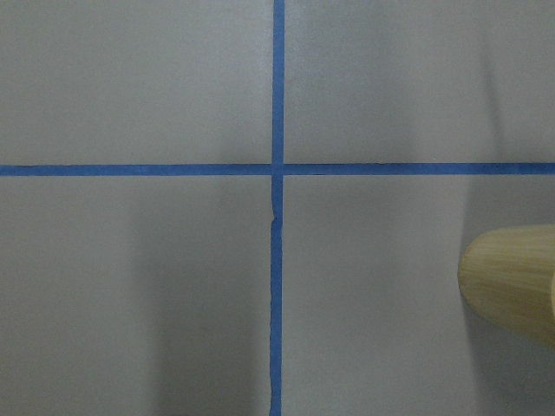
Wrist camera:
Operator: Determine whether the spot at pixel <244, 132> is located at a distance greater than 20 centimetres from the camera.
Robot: yes
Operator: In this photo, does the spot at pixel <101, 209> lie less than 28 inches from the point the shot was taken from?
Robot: yes
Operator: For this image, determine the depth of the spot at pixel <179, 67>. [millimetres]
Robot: 357 millimetres, roughly.
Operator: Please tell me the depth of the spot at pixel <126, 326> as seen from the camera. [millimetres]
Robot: The spot at pixel <126, 326> sits about 351 millimetres away.
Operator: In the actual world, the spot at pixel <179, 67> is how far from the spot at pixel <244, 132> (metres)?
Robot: 0.083 metres or so.
